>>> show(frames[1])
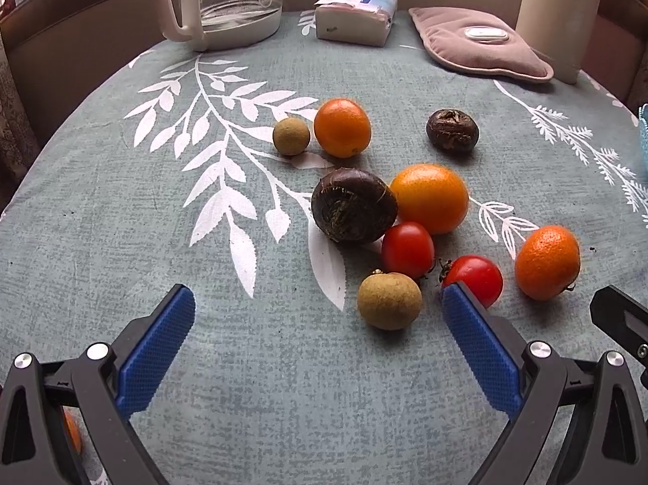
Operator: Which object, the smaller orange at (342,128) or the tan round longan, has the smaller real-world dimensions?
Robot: The tan round longan
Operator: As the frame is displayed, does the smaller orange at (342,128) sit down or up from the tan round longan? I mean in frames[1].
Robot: Up
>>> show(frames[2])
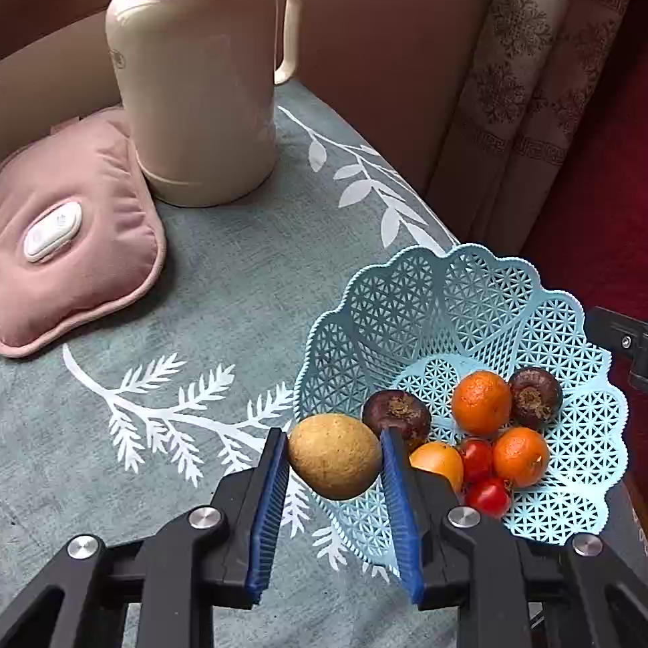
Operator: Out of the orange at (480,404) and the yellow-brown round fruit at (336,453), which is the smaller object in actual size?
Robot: The yellow-brown round fruit
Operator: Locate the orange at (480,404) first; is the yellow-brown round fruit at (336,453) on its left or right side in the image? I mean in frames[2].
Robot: Left
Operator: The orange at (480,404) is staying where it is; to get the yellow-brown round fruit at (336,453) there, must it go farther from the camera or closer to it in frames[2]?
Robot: Farther
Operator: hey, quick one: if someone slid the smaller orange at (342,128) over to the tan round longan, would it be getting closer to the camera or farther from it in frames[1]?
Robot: Closer
